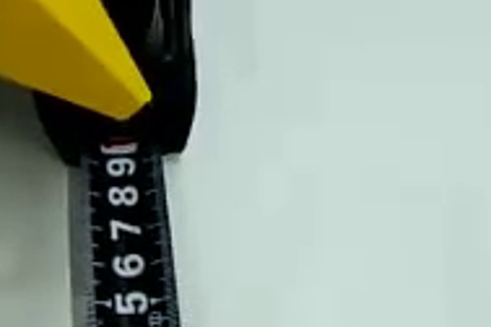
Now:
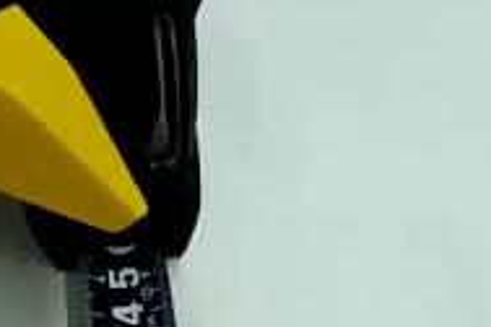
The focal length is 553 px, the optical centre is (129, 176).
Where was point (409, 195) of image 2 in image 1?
[403, 120]
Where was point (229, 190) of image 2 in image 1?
[231, 107]
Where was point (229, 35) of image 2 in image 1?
out of view
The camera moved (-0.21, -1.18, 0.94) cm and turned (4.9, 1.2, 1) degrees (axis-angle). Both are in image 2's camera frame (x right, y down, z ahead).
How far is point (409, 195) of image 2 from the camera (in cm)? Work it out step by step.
Same point in image 1: (403, 120)
Lens distortion: too large to triangulate
Estimated depth ≈ 15.9 cm
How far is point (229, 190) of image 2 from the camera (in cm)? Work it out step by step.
Same point in image 1: (231, 107)
Lens distortion: small
Corrected for the turn = (231, 107) rotated by (-4.9, -1.2, -1) degrees = (218, 153)
Parallax in y = 153 - 190 = -37 px
Pixels from centre = 153 - 176 = -23 px
Depth = (focal length * move down - pixels from centre * move ahead) / parallax = (553 * (-1.18) - (-23) * 0.94) / (-37) = (-652.54 - (-21.62)) / (-37) = -630.92 / (-37) = 17.1 cm
